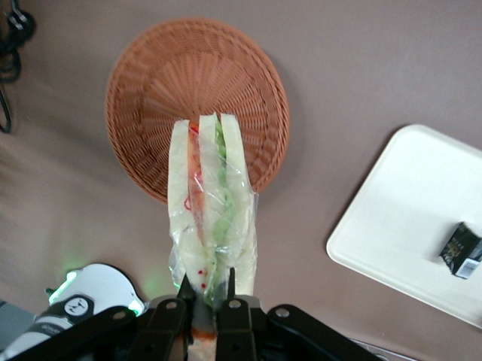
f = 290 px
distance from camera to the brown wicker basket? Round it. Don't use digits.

forty-seven centimetres

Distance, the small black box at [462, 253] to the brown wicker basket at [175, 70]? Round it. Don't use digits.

fifty-three centimetres

